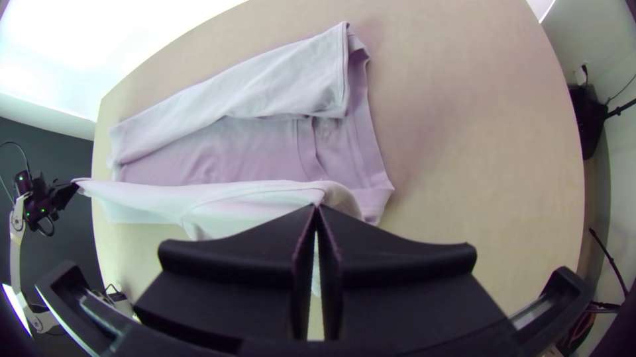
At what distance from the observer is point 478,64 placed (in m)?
0.196

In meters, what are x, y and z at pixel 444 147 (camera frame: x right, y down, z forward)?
(0.127, -0.004, 0.201)

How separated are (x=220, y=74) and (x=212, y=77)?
46mm

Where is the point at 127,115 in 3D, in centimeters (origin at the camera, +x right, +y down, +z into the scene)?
(-47.3, -8.9, 41.7)

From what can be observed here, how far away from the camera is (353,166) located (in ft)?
0.750

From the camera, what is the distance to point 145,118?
37.1cm

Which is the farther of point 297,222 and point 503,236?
point 503,236

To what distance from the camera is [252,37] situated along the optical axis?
0.301 meters

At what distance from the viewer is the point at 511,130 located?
0.578 ft

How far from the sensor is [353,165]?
0.750ft

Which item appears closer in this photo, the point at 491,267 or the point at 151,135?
the point at 491,267

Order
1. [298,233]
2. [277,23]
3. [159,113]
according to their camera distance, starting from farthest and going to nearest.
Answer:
[159,113], [277,23], [298,233]

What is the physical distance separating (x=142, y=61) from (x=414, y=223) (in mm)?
693

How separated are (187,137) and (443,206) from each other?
0.353 meters

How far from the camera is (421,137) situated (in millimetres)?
211

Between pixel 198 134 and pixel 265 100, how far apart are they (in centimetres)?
13.4

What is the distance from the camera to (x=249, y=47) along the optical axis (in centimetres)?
30.0
